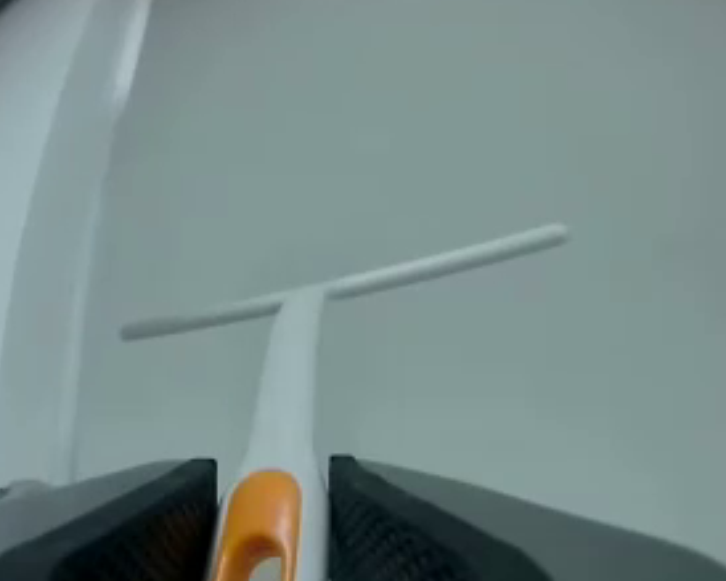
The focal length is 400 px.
<question>Can you tell if the spot at pixel <136, 258> is more than 120 centimeters away from the camera? (yes/no)</question>
<answer>No.</answer>
<question>Depth ordering question: the spot at pixel <348, 444> in front of the spot at pixel <486, 41> relative to the camera? (yes/no)</question>
<answer>Yes.</answer>
<question>In the actual world, the spot at pixel <486, 41> is how far from the spot at pixel <502, 181> (cm)?</question>
<answer>27.7</answer>
<question>How far is the spot at pixel <162, 115> from where the picture was taken (cm)?</question>
<answer>72.4</answer>
